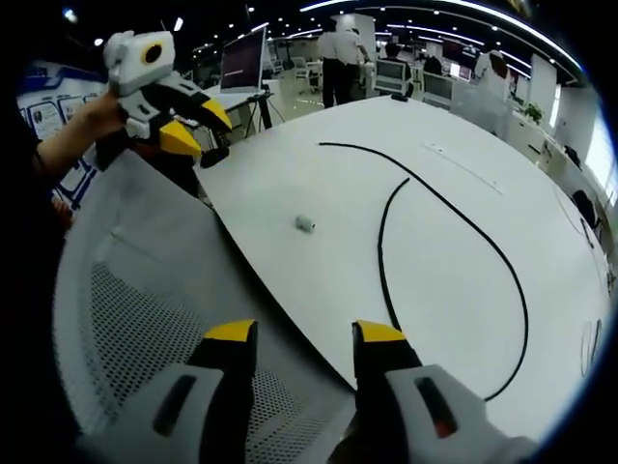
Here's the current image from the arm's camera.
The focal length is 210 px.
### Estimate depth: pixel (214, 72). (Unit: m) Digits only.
3.430

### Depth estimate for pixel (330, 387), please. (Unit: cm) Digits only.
17.9

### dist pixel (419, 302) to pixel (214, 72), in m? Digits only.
5.739

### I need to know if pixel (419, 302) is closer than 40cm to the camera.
yes

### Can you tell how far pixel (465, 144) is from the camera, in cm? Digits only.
51.3

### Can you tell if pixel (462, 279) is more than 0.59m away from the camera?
no

